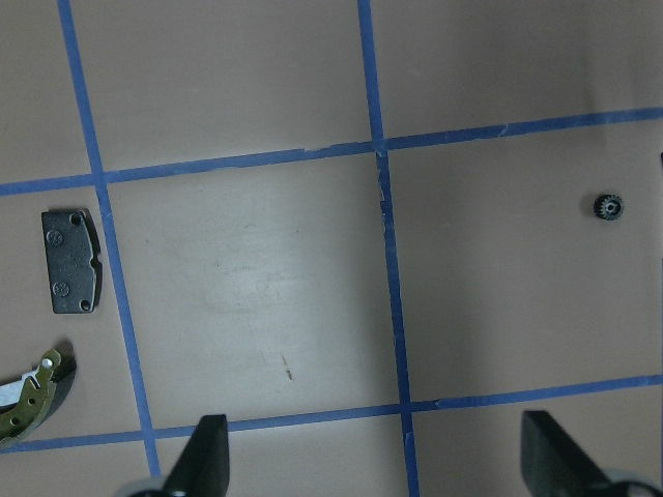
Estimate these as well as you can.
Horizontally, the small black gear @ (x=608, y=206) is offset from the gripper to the right.
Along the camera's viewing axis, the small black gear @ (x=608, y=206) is sixteen inches out.
